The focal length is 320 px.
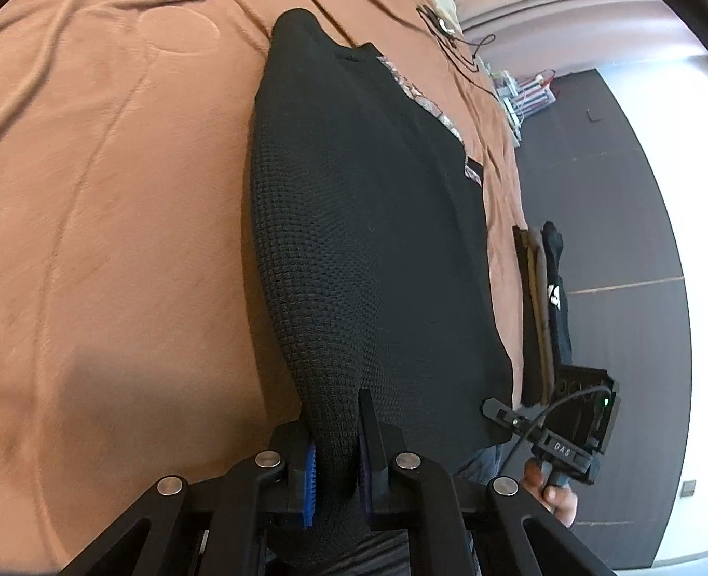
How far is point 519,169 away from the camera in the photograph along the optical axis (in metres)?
1.49

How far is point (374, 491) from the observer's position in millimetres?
67

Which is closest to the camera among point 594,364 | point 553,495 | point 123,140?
point 123,140

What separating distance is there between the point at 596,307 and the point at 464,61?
118.9cm

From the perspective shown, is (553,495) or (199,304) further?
(553,495)

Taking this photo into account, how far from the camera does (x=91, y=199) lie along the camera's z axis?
3.33 inches

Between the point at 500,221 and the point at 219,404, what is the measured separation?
508mm

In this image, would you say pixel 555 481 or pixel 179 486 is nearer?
pixel 179 486

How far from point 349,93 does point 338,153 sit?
6.4 cm

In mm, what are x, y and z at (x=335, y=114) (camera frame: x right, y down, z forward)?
(-9, -105, 173)

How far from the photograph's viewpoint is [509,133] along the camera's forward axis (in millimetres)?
654

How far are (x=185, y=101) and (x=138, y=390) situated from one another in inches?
5.12

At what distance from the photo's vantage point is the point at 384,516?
0.06m

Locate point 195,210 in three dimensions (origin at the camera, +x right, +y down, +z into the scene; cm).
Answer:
(-6.5, -3.3, 11.9)

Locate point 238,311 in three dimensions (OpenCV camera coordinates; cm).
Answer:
(-4.8, 0.9, 12.7)

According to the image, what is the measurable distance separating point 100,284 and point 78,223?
0.082 ft

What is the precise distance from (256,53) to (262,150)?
93 mm

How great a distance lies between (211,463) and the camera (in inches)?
4.12

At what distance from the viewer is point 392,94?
0.778 feet

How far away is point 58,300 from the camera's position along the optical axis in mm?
73

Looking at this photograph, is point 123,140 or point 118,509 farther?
point 123,140

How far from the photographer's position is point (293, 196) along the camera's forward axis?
13.1cm

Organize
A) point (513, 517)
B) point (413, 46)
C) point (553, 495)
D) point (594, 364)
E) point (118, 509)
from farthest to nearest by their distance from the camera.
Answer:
point (594, 364) > point (413, 46) > point (553, 495) > point (118, 509) > point (513, 517)
